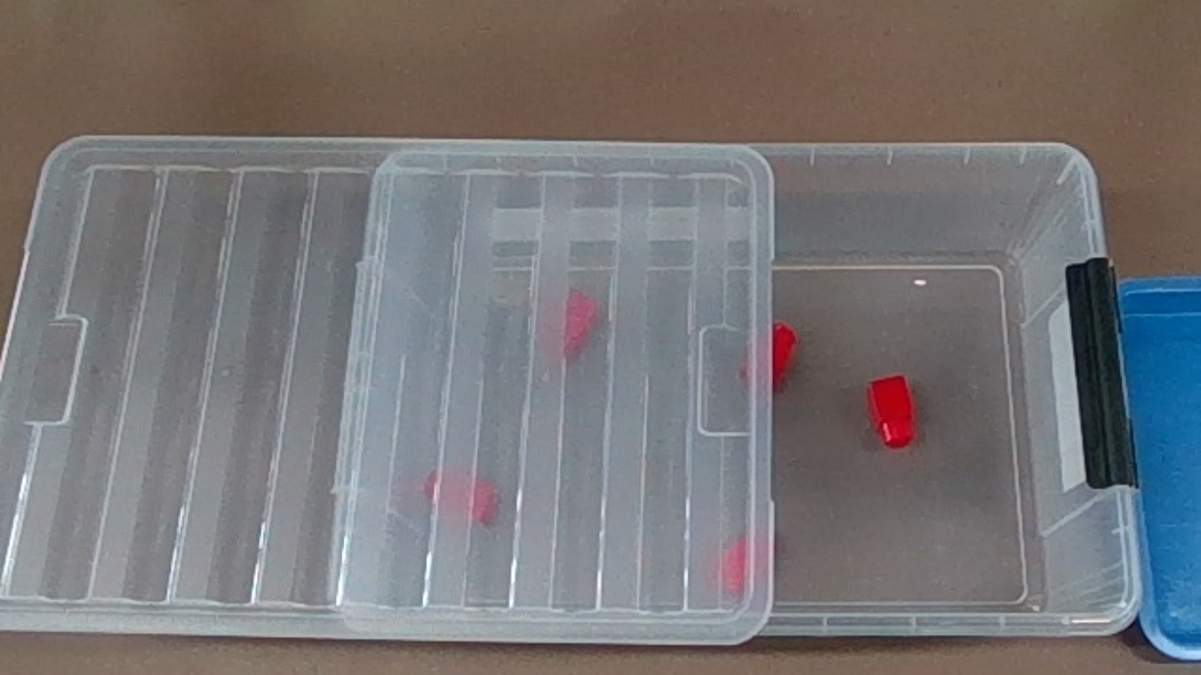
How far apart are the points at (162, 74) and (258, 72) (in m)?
0.098
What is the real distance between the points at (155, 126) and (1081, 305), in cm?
91.8
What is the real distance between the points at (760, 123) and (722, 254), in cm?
30.0
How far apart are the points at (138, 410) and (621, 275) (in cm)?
38.1
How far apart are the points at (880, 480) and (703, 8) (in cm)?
52.1
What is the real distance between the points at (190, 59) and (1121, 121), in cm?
95.3
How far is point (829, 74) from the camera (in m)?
1.239
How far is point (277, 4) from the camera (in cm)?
128.3
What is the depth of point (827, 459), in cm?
110.2
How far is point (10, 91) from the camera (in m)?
1.253
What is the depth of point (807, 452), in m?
1.100
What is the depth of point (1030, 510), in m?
1.077
